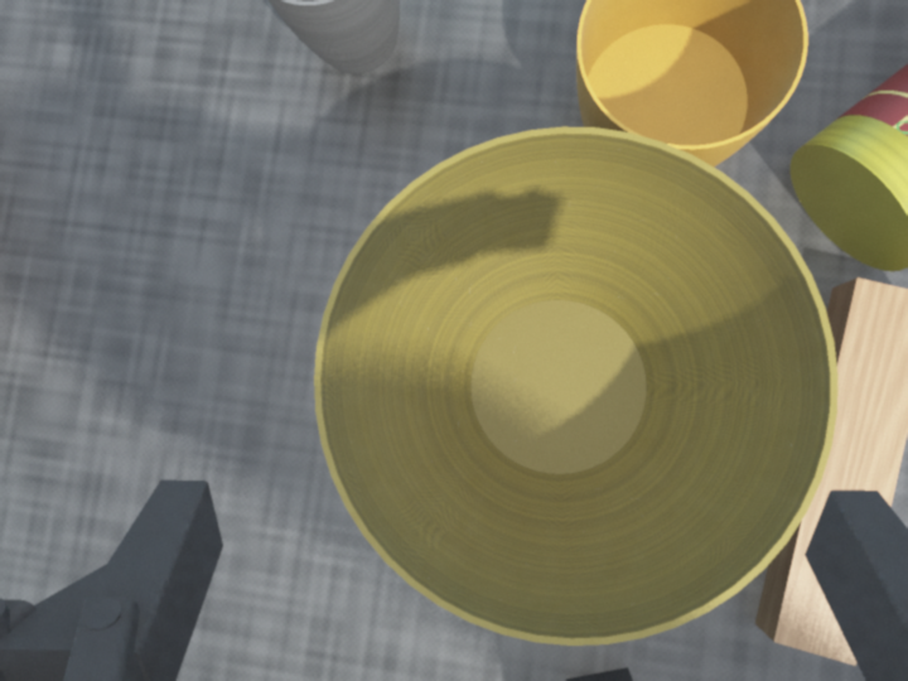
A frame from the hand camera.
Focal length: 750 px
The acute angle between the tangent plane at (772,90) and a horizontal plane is 85°.
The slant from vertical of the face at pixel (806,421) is 15°.
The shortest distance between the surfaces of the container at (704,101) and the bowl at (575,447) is 1.3 cm.
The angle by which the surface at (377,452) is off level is 64°.
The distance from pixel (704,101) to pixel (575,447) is 13.7 cm.
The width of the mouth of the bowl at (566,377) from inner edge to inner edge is 13.9 cm.
